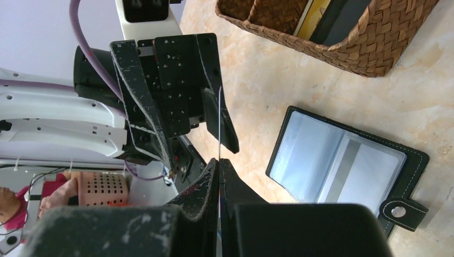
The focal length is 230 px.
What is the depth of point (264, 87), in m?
0.367
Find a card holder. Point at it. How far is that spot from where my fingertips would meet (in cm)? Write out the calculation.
Where the fingertips would meet: pixel (220, 162), depth ≈ 14.9 cm
Card holder: pixel (336, 164), depth ≈ 24.7 cm
Ahead = object depth - fingertip depth = 24.7 - 14.9 = 9.8 cm
Right of the fingertips ≈ 12.1 cm
Down from the fingertips ≈ 1.7 cm
Straight-line distance = sqrt(ahead^2 + right^2 + down^2) = sqrt(9.8^2 + 12.1^2 + 1.7^2) = 15.7 cm
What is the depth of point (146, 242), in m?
0.030
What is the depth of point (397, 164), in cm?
19.9
